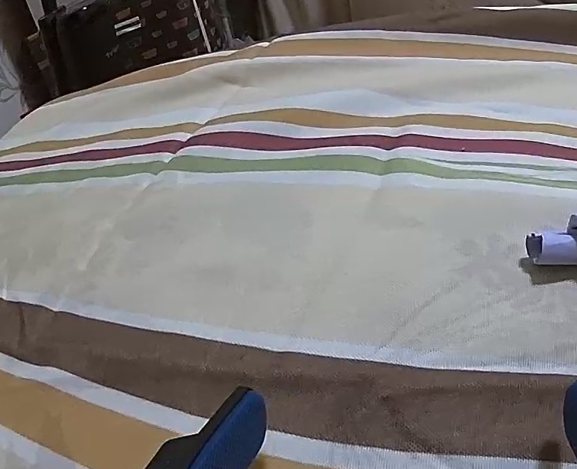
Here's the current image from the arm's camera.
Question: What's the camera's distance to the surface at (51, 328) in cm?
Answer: 19 centimetres.

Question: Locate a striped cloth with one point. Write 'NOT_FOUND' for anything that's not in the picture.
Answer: (252, 229)

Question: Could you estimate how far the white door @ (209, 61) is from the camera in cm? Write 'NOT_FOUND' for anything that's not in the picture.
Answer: NOT_FOUND

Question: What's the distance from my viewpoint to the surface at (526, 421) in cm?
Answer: About 11 centimetres from the camera.

